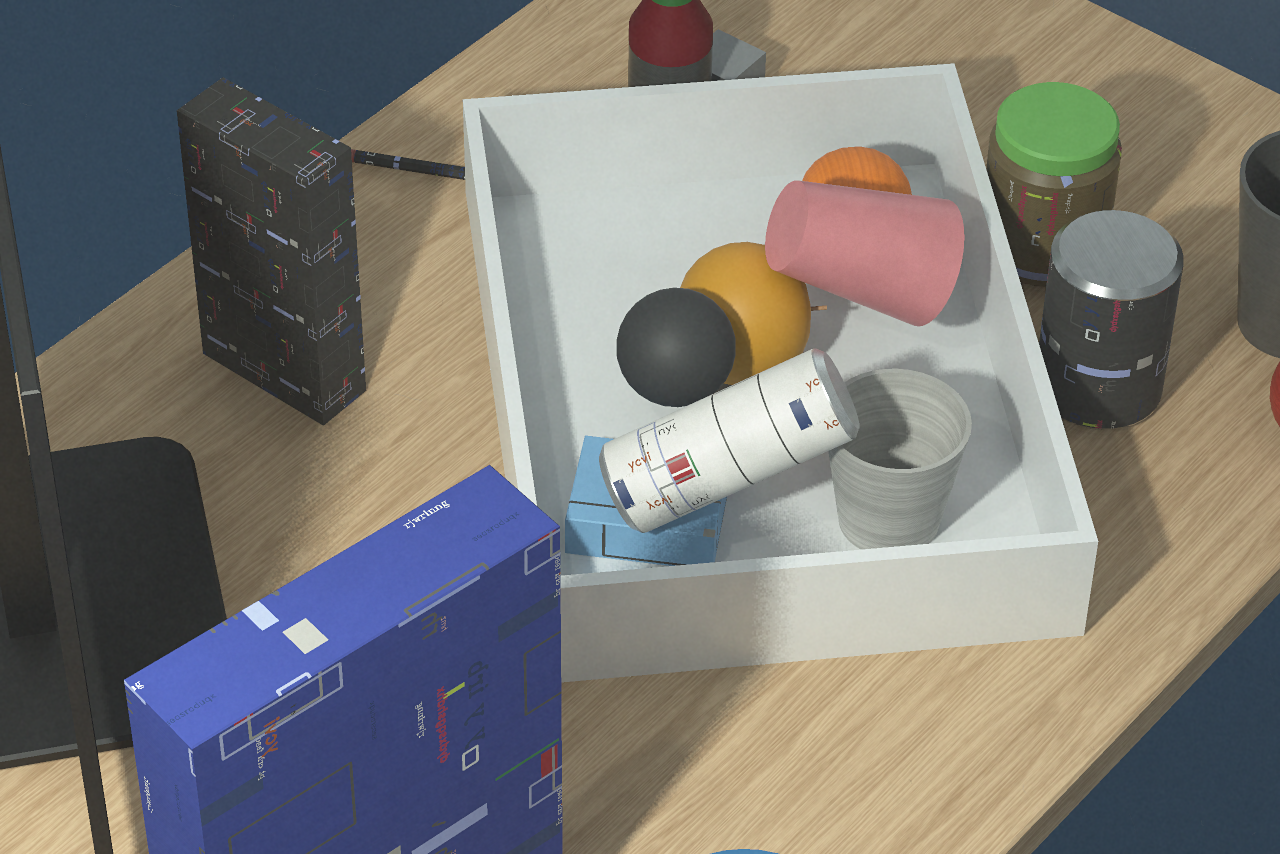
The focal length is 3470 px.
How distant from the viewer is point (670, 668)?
185.8 cm

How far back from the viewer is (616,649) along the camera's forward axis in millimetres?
1842

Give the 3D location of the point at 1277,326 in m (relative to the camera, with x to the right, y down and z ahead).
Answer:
(0.371, -0.058, 2.018)

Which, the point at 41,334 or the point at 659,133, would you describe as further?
the point at 41,334

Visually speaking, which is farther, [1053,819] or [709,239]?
[709,239]

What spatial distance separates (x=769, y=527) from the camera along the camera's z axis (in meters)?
1.933

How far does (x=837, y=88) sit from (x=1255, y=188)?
0.261 m

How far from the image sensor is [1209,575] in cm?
191.5

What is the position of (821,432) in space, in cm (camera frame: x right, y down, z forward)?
(9.6, 0.3, 183.4)

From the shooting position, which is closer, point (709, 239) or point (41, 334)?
point (709, 239)

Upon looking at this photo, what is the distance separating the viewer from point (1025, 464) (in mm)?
1956

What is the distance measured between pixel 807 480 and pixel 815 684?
149 mm

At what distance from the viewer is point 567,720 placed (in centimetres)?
183.6

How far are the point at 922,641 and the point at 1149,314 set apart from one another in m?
0.229

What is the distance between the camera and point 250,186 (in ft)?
6.215

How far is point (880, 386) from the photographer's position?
191.3 centimetres

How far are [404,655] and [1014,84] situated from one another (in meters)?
0.845
